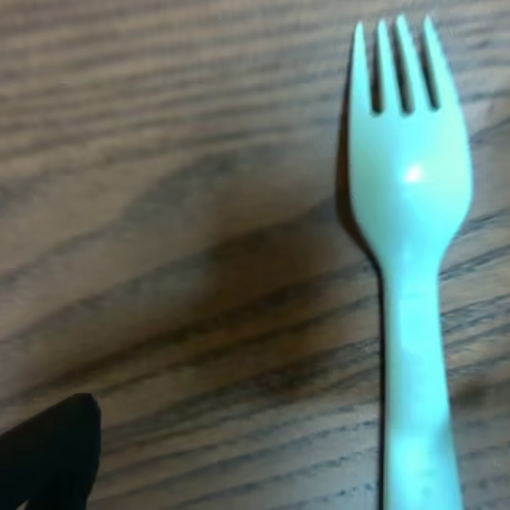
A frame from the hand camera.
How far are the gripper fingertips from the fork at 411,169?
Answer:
~5.8 cm.
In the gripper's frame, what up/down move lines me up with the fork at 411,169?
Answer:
4.3 cm up.
